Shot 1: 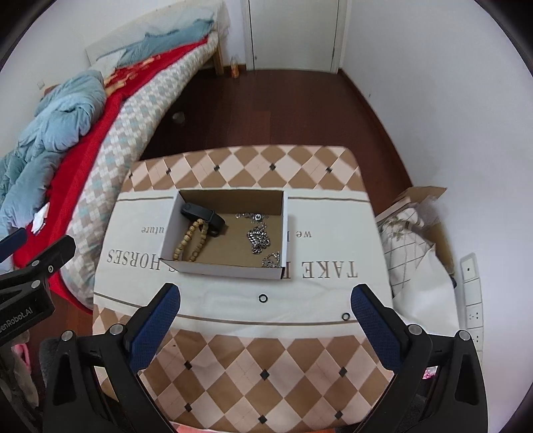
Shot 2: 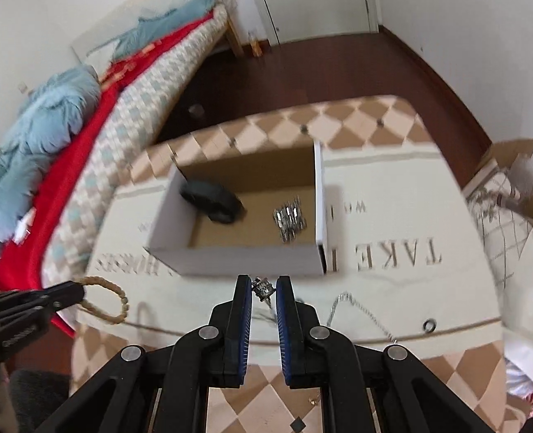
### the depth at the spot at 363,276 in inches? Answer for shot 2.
9.3 inches

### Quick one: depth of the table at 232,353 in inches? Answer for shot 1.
10.5 inches

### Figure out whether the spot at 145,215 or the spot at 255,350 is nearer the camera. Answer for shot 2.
the spot at 255,350

